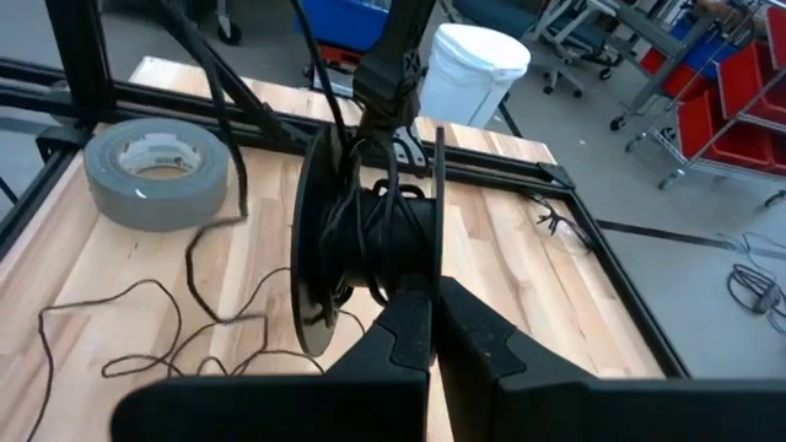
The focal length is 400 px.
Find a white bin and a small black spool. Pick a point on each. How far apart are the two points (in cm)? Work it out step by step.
White bin: pixel (479, 60), depth ≈ 160.5 cm
Small black spool: pixel (332, 269), depth ≈ 12.1 cm
Gap in the image plane ≈ 76.3 cm
Depth gap = 160.5 - 12.1 = 148.4 cm
Total distance = √(gap in the image plane² + depth gap²) = √(76.3² + 148.4²) = 166.9 cm
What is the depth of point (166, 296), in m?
0.38
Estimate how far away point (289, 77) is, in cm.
219.2
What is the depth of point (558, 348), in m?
0.48
